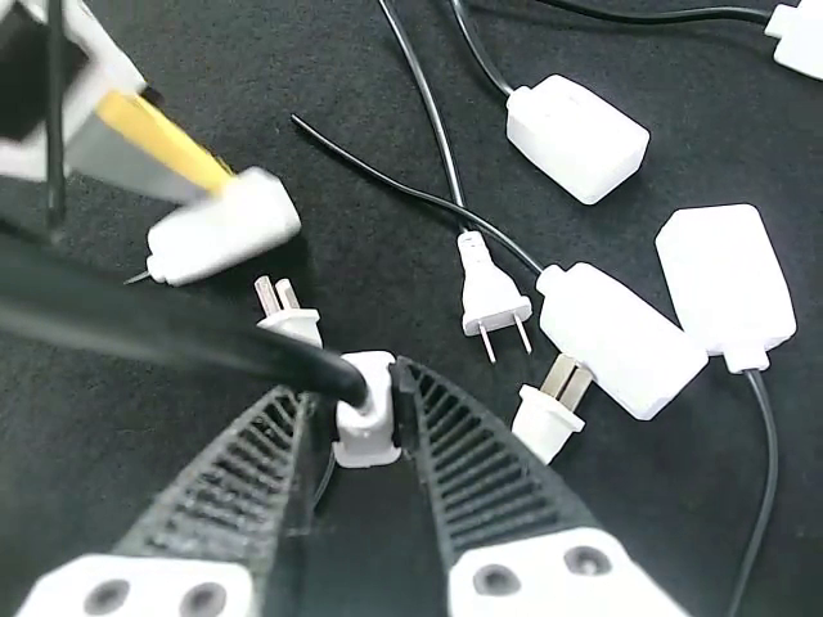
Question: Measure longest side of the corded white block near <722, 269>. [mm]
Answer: 55 mm

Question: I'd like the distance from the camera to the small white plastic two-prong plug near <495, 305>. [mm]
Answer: 199 mm

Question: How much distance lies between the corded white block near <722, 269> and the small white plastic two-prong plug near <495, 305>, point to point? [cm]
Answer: 7.3 cm

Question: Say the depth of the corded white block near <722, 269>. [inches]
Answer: 7.5 in

